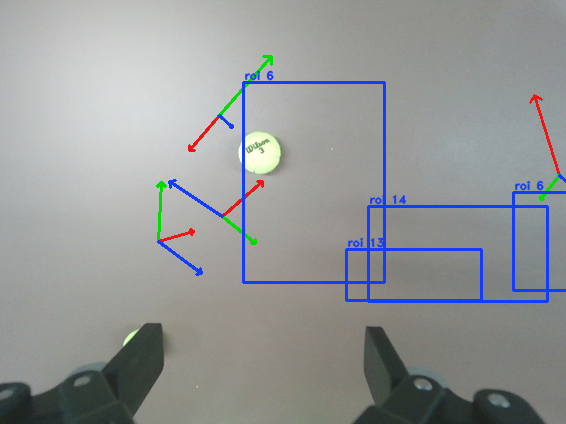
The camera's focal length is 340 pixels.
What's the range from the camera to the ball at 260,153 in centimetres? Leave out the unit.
53.9
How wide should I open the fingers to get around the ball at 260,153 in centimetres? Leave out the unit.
6.9
